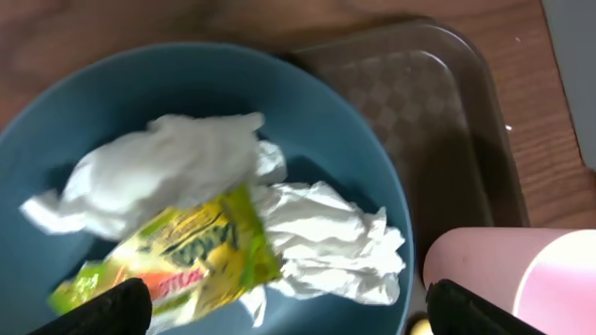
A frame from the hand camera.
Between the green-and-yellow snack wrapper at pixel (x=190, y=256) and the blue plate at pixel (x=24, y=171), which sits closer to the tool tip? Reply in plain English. Of the green-and-yellow snack wrapper at pixel (x=190, y=256) and the blue plate at pixel (x=24, y=171), the one the claw is nearest to is the green-and-yellow snack wrapper.
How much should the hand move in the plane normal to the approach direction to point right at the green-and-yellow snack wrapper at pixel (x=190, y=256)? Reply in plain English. In the gripper frame, pointing the fingers straight at the green-and-yellow snack wrapper at pixel (x=190, y=256) calls for a shift of 0.044 m left and 0.025 m down.
